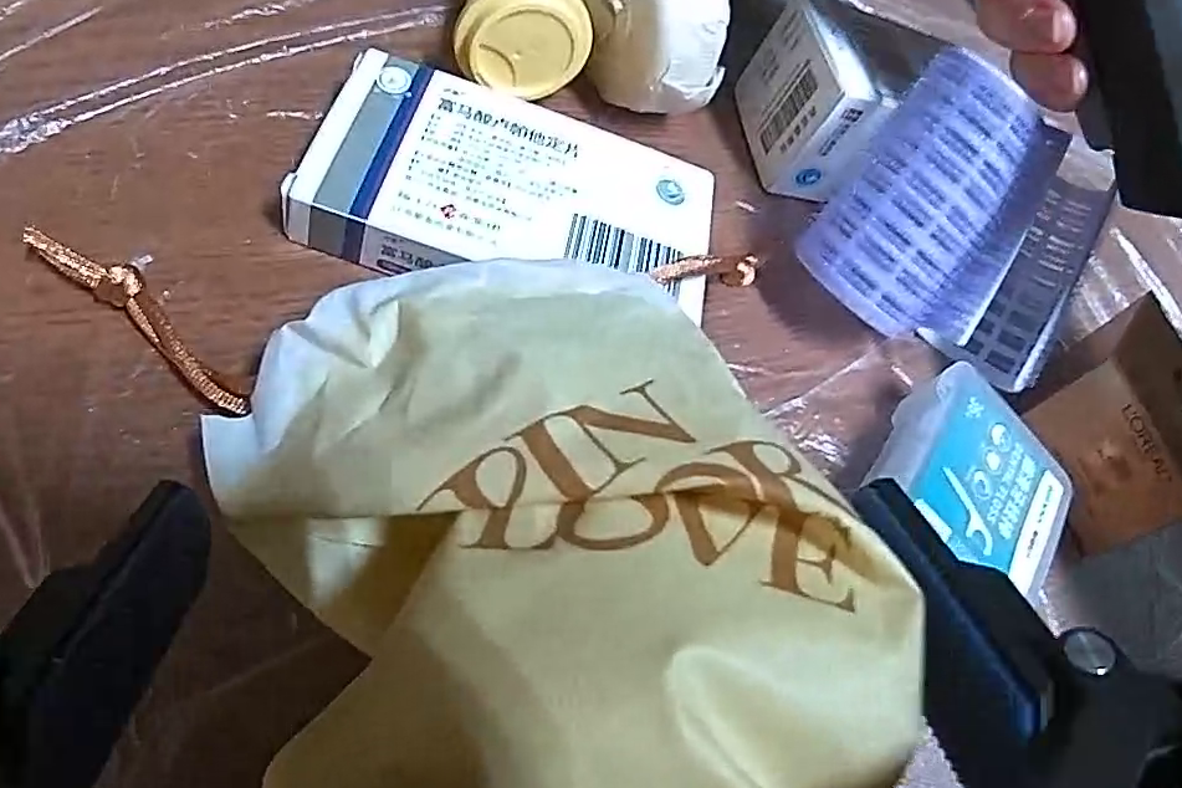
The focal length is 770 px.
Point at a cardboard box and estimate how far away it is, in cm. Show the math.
Pixel: (423, 165)
Endpoints: (313, 137), (668, 263)
Size in pixels = √((668 − 313)² + (263 − 137)²) = 377 px
Actual size ≈ 8.6 cm
Distance from the camera = focal length × actual size ÷ size in pixels = 770 × 8.6 ÷ 377 = 17.6 cm
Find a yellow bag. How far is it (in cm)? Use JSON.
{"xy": [630, 721], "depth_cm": 6.4}
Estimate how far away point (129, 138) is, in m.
0.169
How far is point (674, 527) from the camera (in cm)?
8.2
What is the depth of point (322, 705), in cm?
12.0
